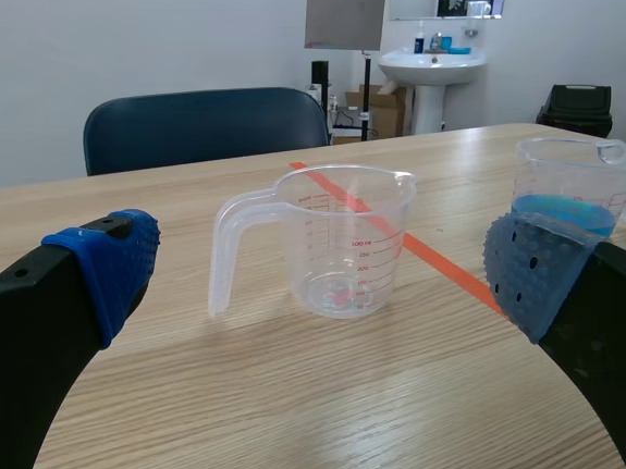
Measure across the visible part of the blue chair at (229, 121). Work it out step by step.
Real span: about 43.6 cm
Edges: (82, 140), (323, 109)
Apparent span = sqrt((323 - 82)^2 + (140 - 109)^2) = 243 px
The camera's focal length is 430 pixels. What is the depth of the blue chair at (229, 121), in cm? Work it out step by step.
Distance from the camera = focal length * real span / apparent span = 430 * 43.6 / 243 = 77.2 cm
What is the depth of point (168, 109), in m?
0.74
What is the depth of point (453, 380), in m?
0.24
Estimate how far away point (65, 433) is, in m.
0.22
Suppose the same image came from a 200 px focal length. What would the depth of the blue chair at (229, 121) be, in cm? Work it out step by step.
Distance from the camera = focal length * real span / apparent span = 200 * 43.6 / 243 = 35.9 cm
